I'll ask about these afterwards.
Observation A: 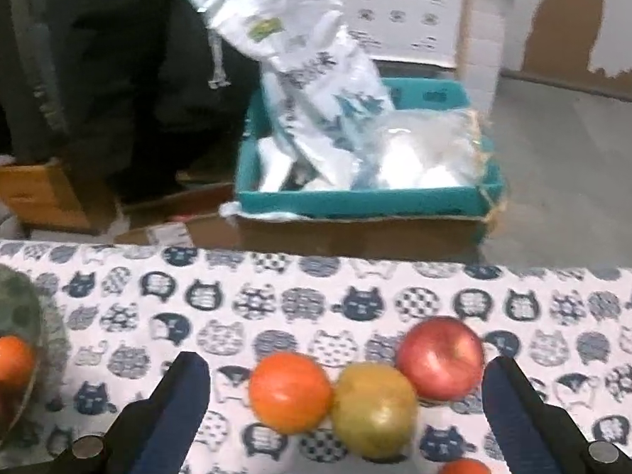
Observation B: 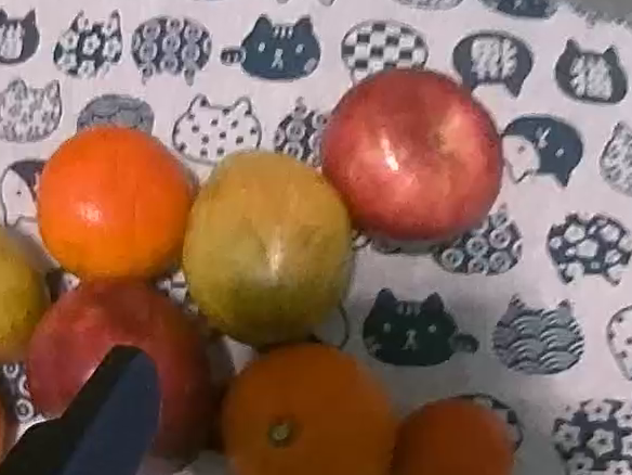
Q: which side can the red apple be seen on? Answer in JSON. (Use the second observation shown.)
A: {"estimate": "right"}
